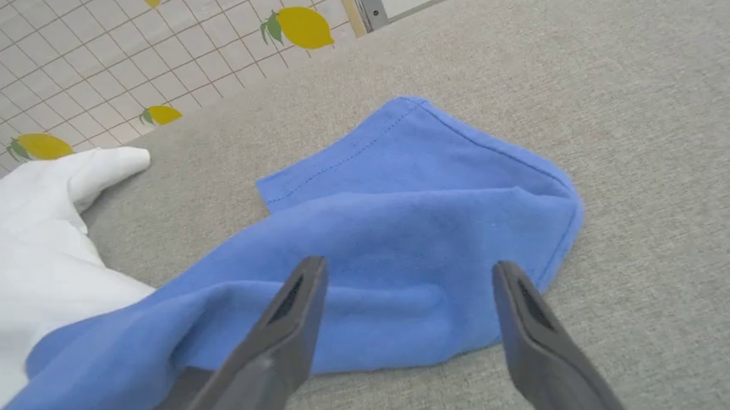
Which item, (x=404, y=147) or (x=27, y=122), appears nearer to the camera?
(x=404, y=147)

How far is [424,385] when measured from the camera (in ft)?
0.458

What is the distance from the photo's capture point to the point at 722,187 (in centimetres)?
15.3

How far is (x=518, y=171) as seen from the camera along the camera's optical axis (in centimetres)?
17.7

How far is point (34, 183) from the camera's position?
278 mm

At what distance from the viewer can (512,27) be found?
270 millimetres

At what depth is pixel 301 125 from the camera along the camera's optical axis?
0.271m

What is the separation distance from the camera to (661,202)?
15.7cm

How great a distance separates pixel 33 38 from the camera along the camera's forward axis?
751mm

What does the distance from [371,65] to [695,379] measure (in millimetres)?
254

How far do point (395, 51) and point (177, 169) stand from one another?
0.170 m

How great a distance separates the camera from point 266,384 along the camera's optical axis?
2.93 inches

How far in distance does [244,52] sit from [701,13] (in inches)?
29.19

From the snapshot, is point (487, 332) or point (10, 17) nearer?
point (487, 332)

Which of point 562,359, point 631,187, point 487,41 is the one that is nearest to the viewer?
point 562,359

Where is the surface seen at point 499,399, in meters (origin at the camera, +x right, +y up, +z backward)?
(0.044, -0.063, -0.129)

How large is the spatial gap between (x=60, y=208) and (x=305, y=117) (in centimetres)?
15.9

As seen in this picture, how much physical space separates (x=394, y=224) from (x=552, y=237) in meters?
0.059

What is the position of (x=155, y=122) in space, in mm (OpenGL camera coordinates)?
(-426, 168, -885)

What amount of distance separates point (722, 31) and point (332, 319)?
9.94 inches

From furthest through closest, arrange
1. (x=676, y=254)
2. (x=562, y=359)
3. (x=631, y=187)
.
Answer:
(x=631, y=187) → (x=676, y=254) → (x=562, y=359)

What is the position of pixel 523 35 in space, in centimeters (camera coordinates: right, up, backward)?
(9.9, 10.6, -26.0)

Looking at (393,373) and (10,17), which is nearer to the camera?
(393,373)
